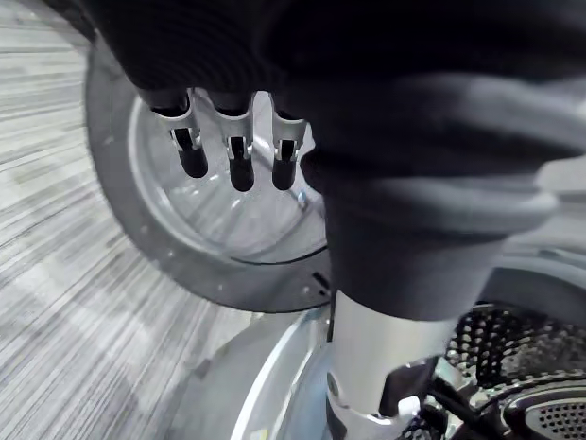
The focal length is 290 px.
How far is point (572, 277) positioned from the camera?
0.718ft

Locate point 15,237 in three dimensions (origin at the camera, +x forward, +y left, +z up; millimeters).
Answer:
(545, 525, -34)

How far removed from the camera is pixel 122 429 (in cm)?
46.1

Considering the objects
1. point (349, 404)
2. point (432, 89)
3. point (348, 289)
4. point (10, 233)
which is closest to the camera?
point (432, 89)

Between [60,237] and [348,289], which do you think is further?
[60,237]

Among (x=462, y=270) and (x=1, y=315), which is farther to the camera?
(x=1, y=315)

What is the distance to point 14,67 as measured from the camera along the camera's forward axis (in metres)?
0.84

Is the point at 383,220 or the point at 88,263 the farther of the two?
the point at 88,263

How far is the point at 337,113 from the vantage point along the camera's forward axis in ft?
0.20

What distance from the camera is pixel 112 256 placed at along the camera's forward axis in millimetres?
656

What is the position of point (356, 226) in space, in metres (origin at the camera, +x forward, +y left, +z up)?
(0.070, -0.015, -0.002)

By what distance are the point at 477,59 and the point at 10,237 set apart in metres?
0.75

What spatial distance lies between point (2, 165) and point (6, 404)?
0.50 meters

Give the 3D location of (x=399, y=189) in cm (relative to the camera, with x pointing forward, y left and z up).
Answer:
(6.0, -2.2, 0.6)

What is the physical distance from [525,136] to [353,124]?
3.3 cm

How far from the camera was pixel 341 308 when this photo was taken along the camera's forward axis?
88mm

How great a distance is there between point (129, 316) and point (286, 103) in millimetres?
660

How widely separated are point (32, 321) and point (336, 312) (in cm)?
60.5

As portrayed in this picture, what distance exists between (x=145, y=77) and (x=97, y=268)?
0.67 metres

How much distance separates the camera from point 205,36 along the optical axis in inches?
2.39

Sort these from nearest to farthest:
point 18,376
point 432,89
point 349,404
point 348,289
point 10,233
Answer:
1. point 432,89
2. point 348,289
3. point 349,404
4. point 18,376
5. point 10,233

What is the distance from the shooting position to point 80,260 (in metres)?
0.60

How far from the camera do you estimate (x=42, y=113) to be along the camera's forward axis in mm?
811
